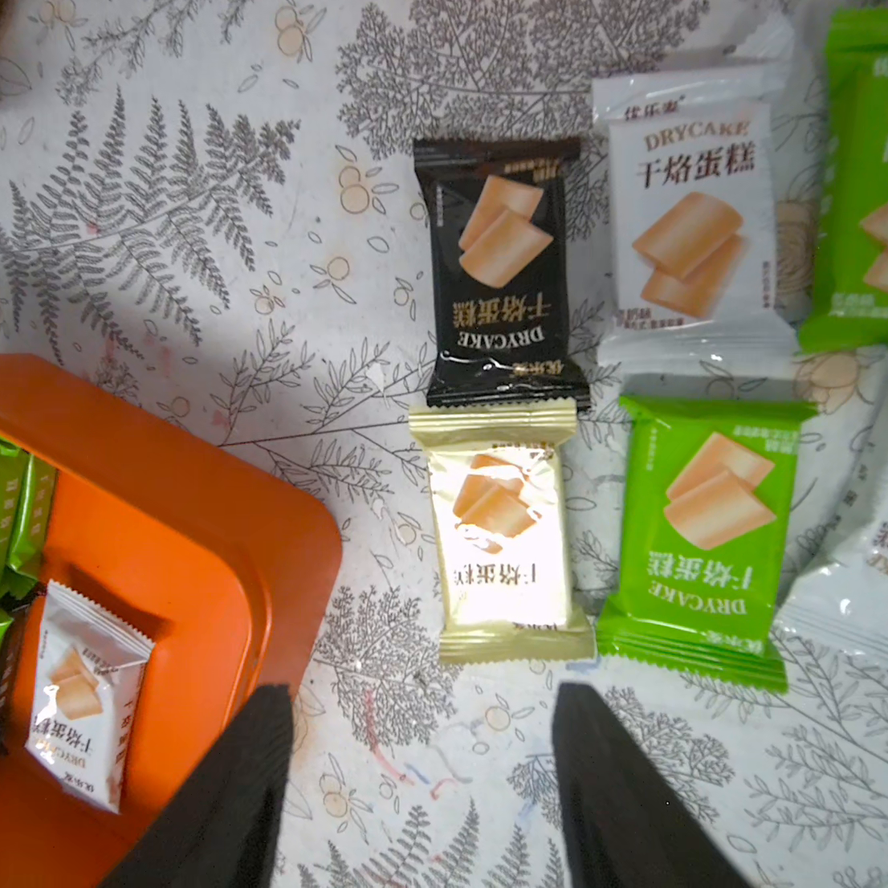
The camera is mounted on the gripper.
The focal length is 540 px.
### Please estimate how far the shallow bright orange plastic box seen at [158, 459] lies ahead of the gripper tips along its pointing axis. Report lengths in meters. Tell me briefly.
Close to 0.101 m.

### Relative to the gripper, how far over to the left or right is the shallow bright orange plastic box seen at [158, 459]? Report lengths in meters. Tell me briefly.
Just about 0.096 m to the left.

